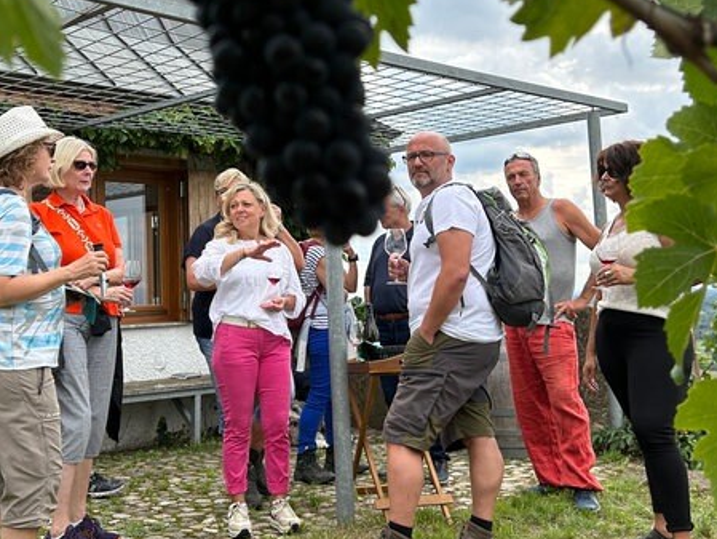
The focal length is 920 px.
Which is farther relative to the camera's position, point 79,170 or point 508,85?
point 508,85

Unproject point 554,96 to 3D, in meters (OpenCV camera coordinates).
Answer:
(1.50, -1.32, 7.03)

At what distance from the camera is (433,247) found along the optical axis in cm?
411

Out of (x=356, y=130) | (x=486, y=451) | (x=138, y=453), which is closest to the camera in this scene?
(x=356, y=130)

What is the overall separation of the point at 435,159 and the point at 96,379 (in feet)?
6.86

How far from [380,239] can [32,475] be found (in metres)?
3.56

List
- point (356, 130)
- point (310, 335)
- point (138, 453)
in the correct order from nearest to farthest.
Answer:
point (356, 130)
point (310, 335)
point (138, 453)

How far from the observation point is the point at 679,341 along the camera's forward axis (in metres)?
1.10

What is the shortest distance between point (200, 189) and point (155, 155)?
1.84 feet

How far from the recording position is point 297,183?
52cm

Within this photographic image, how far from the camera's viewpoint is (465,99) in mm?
6957

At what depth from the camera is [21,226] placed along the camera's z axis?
141 inches

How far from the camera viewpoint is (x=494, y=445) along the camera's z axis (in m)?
4.31

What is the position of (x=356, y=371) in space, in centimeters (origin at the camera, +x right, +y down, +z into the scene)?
(-1, 62, 559)

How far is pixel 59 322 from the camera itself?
3.77 m

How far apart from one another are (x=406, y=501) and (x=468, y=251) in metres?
1.16

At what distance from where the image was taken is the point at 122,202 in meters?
8.90

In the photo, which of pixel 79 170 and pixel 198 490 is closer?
pixel 79 170

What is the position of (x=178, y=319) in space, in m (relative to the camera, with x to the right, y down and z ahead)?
(-1.77, 0.49, 9.00)

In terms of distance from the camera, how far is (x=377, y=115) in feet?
24.5

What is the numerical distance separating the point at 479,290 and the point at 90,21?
3023mm

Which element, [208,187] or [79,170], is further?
[208,187]

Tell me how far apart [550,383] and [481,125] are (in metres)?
3.41
